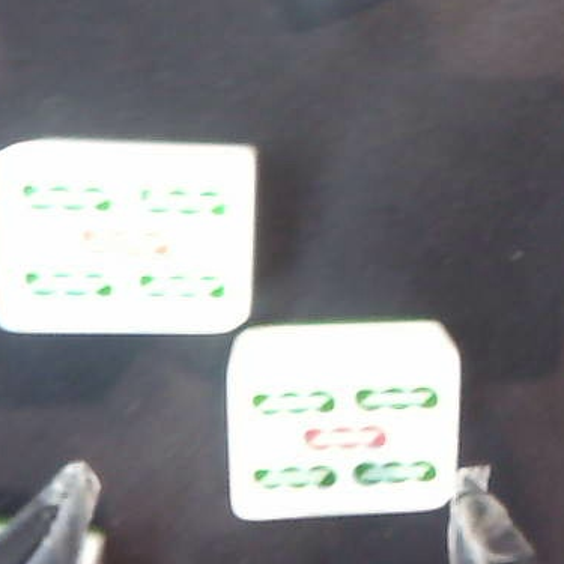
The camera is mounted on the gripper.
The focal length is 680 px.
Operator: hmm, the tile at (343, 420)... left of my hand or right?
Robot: right
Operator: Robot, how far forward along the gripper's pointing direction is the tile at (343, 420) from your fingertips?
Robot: 3 centimetres
